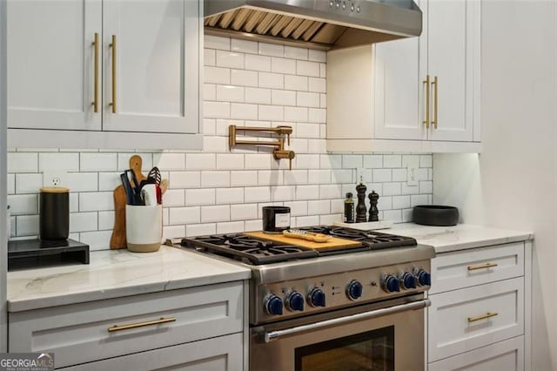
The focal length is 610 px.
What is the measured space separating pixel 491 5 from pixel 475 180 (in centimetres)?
97

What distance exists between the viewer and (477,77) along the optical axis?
341 centimetres

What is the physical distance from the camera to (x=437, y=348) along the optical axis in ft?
9.09

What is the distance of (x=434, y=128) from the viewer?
3.23 meters

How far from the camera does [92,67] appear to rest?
7.02ft

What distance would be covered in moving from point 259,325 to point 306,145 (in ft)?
4.14

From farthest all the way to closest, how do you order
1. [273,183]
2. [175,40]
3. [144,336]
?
1. [273,183]
2. [175,40]
3. [144,336]

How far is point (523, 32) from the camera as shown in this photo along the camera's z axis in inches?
126

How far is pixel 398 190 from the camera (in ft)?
11.7

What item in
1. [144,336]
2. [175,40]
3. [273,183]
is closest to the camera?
[144,336]

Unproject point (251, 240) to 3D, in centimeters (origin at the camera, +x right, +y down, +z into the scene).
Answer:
(-11, 23, 258)

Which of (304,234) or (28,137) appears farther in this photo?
(304,234)

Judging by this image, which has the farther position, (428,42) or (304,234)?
(428,42)

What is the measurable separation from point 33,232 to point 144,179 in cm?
49

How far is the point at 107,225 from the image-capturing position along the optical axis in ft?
8.36

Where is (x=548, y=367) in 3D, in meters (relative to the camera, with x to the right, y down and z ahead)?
(1.39, 0.94, 3.14)

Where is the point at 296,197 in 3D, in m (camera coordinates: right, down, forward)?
(0.09, 0.06, 3.13)

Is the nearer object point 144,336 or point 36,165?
point 144,336

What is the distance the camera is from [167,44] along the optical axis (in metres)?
2.32

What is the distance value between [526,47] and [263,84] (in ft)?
4.63

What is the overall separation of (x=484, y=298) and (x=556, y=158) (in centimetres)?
80

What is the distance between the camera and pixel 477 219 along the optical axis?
3479 millimetres

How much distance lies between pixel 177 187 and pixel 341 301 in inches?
35.9
